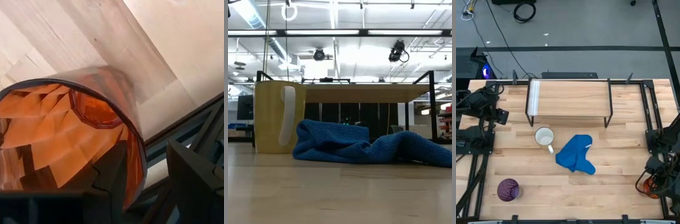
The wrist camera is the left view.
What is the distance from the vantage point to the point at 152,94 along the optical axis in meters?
0.20

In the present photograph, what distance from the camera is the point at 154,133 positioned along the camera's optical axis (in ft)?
0.69

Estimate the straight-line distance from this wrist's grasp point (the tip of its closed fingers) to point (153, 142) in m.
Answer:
0.10

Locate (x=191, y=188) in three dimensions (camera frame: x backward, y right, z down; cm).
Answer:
(-7.3, 3.0, 2.9)

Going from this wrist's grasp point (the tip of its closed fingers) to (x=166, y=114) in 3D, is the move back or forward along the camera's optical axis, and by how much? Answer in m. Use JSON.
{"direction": "forward", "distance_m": 0.094}

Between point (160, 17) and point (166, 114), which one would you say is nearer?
point (160, 17)

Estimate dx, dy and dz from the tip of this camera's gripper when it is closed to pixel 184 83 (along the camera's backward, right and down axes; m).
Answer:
(-0.079, 0.049, -0.046)

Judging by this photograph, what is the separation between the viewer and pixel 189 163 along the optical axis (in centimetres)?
7.4

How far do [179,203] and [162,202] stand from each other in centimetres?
4.4

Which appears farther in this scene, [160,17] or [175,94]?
[175,94]

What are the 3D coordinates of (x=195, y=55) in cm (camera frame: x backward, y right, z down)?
(-17.5, 7.5, -5.1)

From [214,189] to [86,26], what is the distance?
0.17 metres

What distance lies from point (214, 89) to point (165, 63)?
53mm

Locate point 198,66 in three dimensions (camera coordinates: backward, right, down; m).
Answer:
(-0.179, 0.080, -0.042)

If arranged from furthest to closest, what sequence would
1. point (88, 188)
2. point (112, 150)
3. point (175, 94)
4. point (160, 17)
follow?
point (175, 94)
point (160, 17)
point (112, 150)
point (88, 188)

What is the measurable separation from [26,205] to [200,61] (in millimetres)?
181

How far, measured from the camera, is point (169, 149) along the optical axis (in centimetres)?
9.8

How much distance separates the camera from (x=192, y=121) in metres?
0.18

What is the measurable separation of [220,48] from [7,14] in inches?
7.55

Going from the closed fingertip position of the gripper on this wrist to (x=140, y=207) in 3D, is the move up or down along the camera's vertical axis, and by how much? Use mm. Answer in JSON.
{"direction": "down", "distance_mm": 90}

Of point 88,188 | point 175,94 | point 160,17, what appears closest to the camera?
point 88,188

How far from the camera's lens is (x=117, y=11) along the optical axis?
172 mm

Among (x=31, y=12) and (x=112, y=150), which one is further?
(x=31, y=12)

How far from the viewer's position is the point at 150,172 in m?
0.23

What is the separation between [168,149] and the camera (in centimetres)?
10.1

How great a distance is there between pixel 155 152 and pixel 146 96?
5.8 centimetres

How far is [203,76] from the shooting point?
18.1 cm
